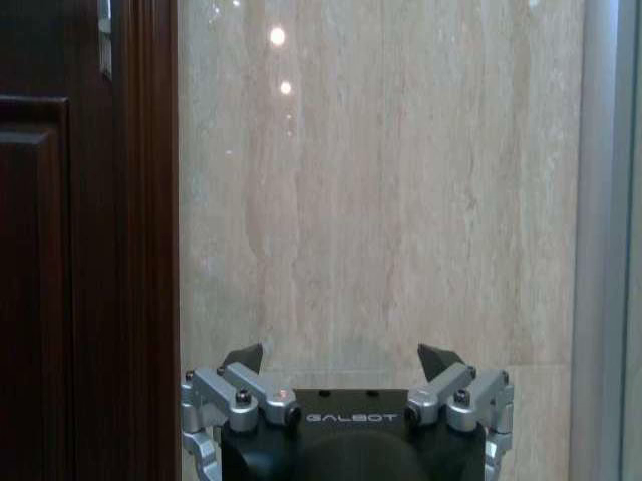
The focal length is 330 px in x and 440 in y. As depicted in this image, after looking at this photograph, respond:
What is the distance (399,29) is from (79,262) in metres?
0.497

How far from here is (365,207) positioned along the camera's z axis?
394 millimetres

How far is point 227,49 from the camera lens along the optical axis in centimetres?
37.3

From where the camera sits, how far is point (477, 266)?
408 mm

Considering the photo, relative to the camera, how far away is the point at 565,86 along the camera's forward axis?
16.13 inches

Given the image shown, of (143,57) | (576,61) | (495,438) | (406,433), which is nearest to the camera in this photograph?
(406,433)

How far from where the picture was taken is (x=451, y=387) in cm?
13.4

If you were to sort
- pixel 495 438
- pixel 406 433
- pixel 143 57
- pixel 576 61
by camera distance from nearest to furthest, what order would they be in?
pixel 406 433
pixel 495 438
pixel 143 57
pixel 576 61

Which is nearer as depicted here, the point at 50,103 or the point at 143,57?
the point at 143,57

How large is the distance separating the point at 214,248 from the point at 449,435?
319 mm

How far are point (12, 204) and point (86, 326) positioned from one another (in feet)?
0.532

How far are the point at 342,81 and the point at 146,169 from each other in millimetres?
234

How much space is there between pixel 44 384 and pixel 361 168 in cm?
50.8

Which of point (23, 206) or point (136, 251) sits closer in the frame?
point (136, 251)

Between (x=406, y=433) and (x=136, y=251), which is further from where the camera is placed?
(x=136, y=251)

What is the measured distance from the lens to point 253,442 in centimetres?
11.4

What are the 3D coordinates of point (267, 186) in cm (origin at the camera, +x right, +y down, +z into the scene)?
(-6.9, -5.1, 38.2)

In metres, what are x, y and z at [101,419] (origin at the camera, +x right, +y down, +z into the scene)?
(-0.331, 0.193, 0.473)

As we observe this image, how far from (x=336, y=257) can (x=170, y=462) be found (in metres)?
0.257

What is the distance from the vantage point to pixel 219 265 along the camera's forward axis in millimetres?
380

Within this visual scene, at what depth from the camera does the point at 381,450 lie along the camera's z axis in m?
0.108

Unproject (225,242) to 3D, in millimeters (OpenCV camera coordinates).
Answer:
(-118, -3, 380)

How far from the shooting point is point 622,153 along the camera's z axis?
38.1cm
